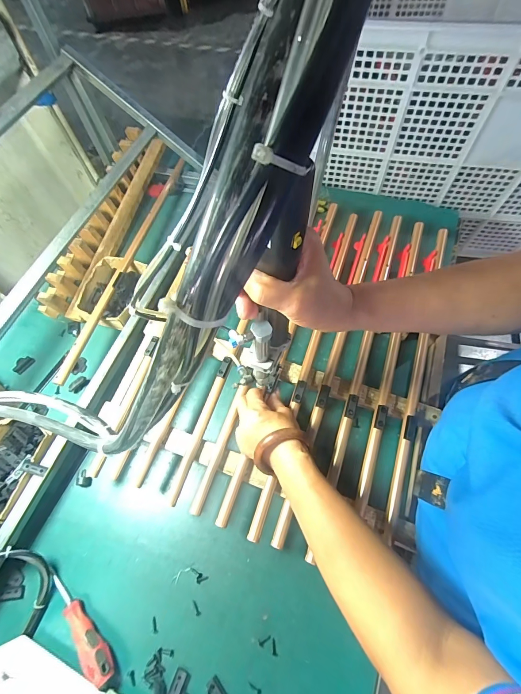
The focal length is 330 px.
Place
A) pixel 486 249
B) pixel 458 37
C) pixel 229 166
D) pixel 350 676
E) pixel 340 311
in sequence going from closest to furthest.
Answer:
pixel 229 166
pixel 340 311
pixel 350 676
pixel 458 37
pixel 486 249

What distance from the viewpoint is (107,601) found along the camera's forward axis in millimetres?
461

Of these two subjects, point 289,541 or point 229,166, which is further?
point 289,541

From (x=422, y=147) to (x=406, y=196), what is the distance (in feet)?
0.406

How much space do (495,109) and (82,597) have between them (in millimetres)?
1104

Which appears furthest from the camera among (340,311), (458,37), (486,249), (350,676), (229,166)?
(486,249)

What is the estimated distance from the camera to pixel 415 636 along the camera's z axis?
0.827 ft

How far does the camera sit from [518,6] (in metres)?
0.984

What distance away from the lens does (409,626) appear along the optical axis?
0.847 ft

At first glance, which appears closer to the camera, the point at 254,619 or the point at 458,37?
the point at 254,619

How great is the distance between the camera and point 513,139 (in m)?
0.697

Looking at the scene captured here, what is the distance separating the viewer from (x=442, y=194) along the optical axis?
839 mm

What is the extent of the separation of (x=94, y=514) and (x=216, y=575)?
0.209m

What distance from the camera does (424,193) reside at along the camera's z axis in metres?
0.843

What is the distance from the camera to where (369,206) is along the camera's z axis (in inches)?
28.87

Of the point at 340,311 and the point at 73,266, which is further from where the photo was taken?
the point at 73,266

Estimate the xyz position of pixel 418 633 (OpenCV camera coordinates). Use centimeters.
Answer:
(12.1, 22.0, 25.3)

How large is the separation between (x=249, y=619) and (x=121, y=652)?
6.76 inches

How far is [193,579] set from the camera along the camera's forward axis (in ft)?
1.541

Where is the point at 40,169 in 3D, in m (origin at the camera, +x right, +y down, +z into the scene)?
(-0.570, -0.460, 0.857)

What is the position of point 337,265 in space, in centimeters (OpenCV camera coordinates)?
(15.0, -15.9, 64.7)

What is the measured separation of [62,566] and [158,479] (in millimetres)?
171

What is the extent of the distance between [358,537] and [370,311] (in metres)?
0.222
